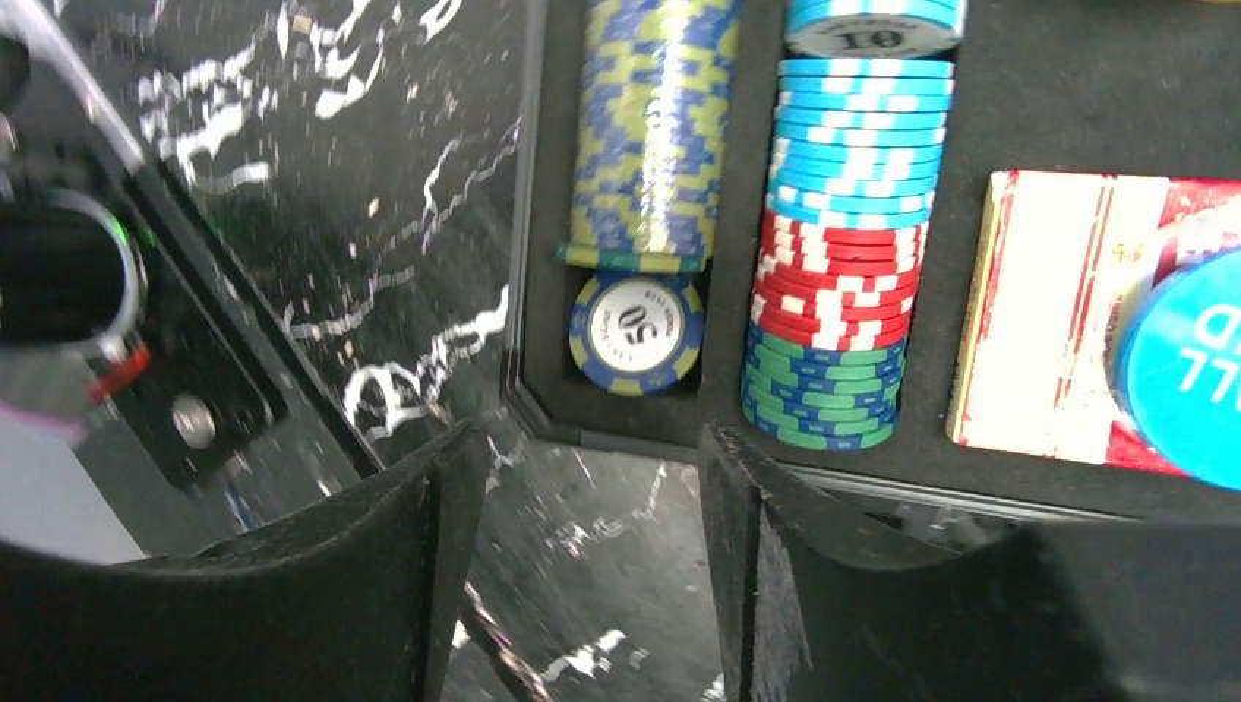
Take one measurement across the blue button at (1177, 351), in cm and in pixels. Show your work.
Real size ≈ 3.8 cm
Edge pixels: (1177, 274), (1177, 465)
Size in the image = 465 - 274 = 191 px
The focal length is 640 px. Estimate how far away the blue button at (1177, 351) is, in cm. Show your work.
Distance = focal length · real size / size in the image = 640 · 3.8 / 191 = 12.7 cm
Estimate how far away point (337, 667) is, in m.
0.071
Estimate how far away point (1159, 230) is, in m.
0.135
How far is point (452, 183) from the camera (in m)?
0.236
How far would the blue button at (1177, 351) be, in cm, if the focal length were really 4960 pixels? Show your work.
Distance = focal length · real size / size in the image = 4960 · 3.8 / 191 = 98.7 cm
